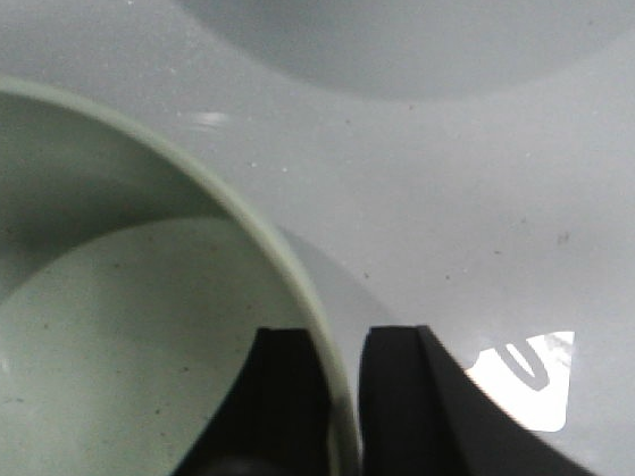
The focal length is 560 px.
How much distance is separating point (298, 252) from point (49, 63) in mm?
86

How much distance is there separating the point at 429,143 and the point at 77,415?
0.388ft

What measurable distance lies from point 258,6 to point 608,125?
0.10 metres

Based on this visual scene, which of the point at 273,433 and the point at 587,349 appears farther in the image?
the point at 587,349

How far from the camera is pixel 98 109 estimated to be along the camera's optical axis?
150 millimetres

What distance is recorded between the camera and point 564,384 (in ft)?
0.50

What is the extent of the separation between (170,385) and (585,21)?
0.466 feet

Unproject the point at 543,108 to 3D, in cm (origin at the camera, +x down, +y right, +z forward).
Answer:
(-3.3, 5.8, 14.2)

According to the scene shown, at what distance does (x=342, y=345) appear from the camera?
158 millimetres

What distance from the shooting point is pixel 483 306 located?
0.497ft

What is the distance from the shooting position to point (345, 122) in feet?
0.49

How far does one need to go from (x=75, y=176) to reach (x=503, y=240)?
0.363 feet

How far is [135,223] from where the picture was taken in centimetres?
14.9

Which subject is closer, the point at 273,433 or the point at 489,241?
the point at 273,433

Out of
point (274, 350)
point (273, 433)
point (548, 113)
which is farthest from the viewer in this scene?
point (548, 113)

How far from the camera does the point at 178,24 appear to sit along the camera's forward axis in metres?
0.15

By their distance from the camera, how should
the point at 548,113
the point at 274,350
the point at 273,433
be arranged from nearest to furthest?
the point at 273,433 < the point at 274,350 < the point at 548,113

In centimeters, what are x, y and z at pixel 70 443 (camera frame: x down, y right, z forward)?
(5.4, -6.5, 15.3)

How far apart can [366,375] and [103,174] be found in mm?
86

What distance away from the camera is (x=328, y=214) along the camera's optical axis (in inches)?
6.02

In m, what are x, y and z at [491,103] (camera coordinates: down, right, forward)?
(-0.035, 0.045, 0.144)

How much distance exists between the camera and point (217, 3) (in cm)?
14.8
